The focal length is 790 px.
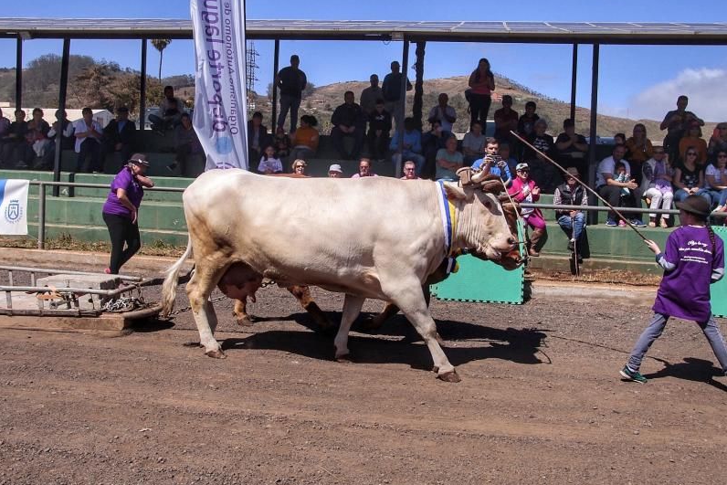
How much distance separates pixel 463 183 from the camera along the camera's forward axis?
733 cm

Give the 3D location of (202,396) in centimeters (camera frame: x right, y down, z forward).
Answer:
(-124, 119, 615)

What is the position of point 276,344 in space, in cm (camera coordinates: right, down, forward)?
(-87, 102, 796)

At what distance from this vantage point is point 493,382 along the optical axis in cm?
679

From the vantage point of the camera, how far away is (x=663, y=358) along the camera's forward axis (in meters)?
7.86

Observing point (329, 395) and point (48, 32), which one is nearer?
point (329, 395)

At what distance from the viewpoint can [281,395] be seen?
6.27m

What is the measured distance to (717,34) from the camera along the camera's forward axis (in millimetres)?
11677

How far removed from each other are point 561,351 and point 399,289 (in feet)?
6.88

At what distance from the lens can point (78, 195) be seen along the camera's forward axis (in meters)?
14.3

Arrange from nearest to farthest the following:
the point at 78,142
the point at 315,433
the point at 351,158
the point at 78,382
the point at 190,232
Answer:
the point at 315,433 → the point at 78,382 → the point at 190,232 → the point at 351,158 → the point at 78,142

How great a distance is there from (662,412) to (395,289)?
93.4 inches

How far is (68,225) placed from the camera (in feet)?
44.8

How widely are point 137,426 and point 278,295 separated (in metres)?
5.14

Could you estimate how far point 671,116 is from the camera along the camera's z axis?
45.7 feet

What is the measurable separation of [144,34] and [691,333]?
1070cm

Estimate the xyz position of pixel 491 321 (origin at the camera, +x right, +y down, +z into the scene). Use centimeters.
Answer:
(152, 94, 936)

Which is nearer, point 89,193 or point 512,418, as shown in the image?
point 512,418

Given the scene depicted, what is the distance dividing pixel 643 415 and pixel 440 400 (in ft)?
5.07

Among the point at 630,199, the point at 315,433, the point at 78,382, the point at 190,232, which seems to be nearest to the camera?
the point at 315,433

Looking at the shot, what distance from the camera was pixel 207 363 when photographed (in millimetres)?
7113

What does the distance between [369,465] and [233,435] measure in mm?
1010

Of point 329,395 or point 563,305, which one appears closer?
point 329,395
